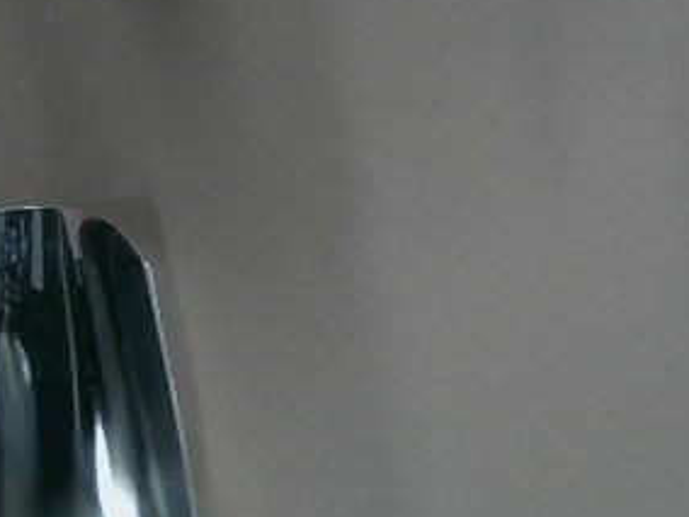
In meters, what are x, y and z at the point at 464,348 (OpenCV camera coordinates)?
(0.035, 0.026, 0.322)

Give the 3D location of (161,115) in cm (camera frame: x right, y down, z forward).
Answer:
(-5.1, -4.0, 31.3)

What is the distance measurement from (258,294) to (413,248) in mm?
46

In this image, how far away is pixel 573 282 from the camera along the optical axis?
0.320m

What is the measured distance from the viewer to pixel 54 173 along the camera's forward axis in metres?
0.315

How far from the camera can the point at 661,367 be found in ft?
1.060

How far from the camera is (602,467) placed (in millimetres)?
327

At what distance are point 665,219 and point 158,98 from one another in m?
0.147

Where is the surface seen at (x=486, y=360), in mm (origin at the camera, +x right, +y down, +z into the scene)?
(41, 29, 322)

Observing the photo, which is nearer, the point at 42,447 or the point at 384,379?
the point at 42,447

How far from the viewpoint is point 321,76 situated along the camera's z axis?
1.023 ft

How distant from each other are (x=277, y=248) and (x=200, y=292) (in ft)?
0.083

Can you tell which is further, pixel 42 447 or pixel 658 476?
pixel 658 476

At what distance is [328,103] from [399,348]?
0.238 ft

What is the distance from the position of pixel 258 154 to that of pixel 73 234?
54 millimetres

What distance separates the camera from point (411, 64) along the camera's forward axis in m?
0.312

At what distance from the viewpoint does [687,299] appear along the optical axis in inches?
12.62

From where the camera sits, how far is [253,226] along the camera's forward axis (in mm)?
317

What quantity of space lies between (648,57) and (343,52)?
0.086 meters

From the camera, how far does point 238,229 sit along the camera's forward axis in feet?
1.040
